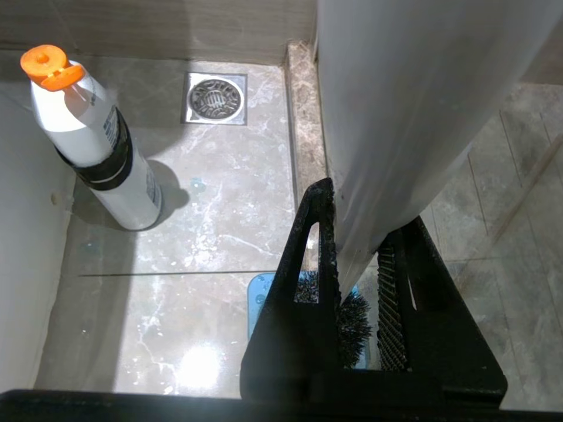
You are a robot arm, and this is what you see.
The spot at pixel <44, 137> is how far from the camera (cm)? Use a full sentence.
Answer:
The spot at pixel <44, 137> has a depth from the camera of 47.5 cm.
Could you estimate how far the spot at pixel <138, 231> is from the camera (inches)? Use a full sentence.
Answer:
From where the picture was taken, the spot at pixel <138, 231> is about 20.6 in away.
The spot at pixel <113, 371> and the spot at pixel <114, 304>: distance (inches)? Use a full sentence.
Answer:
Between the spot at pixel <113, 371> and the spot at pixel <114, 304>, the distance is 3.1 in.
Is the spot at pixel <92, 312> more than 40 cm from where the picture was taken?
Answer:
yes
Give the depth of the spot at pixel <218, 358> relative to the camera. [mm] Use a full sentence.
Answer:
The spot at pixel <218, 358> has a depth from the camera of 474 mm.
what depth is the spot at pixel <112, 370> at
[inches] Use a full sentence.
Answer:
The camera sees the spot at pixel <112, 370> at a depth of 18.1 in.
